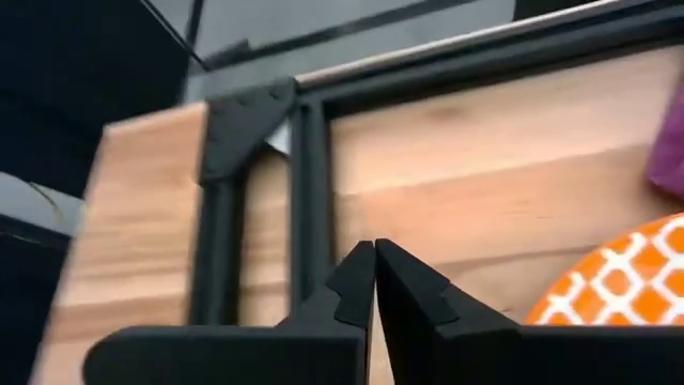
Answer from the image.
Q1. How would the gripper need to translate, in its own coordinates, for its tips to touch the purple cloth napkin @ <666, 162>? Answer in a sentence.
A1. In the tool frame, the purple cloth napkin @ <666, 162> is offset from the fingertips by 13.6 centimeters right, 1.7 centimeters up and 5.6 centimeters forward.

